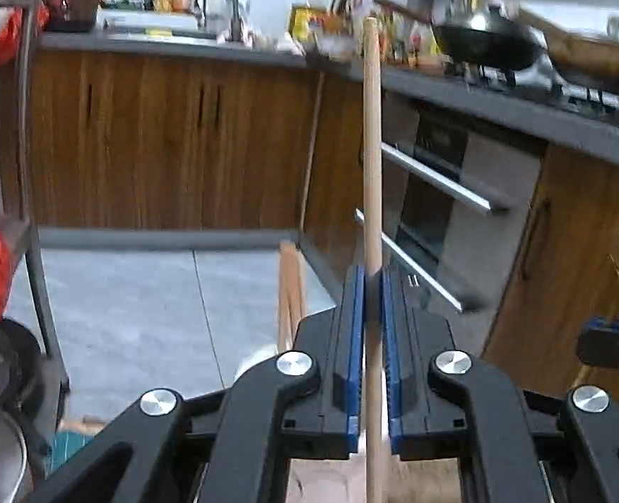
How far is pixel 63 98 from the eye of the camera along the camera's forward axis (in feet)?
4.140

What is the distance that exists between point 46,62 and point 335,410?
1565 mm

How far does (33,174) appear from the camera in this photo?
1346 mm

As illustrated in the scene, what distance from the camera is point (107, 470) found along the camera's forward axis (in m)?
0.064

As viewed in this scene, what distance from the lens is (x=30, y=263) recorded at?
77.6 cm

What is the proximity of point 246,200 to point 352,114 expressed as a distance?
1.889ft

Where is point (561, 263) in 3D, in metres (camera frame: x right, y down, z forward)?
(0.395, 0.033, 0.610)

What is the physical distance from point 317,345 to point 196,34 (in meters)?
1.871

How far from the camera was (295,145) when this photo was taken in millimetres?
1620

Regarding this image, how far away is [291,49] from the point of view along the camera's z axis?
1.437 meters

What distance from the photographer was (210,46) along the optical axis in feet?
4.342

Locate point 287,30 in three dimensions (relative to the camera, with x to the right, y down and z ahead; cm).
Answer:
(-12.9, -103.8, 187.5)

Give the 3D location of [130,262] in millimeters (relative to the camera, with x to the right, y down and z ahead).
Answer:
(-675, 62, 1548)

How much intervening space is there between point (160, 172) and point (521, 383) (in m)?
1.328

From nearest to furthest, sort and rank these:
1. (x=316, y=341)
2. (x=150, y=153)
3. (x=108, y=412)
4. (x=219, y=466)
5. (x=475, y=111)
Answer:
(x=219, y=466) < (x=316, y=341) < (x=475, y=111) < (x=108, y=412) < (x=150, y=153)

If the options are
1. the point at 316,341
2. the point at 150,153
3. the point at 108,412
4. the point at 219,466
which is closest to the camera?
the point at 219,466

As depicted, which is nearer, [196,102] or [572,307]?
[572,307]

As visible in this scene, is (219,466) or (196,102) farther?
(196,102)

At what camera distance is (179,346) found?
3.983ft

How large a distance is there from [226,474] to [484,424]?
0.042m

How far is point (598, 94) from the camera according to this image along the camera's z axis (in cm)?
74.9

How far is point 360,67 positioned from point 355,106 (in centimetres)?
13.6

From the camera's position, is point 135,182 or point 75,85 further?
point 135,182
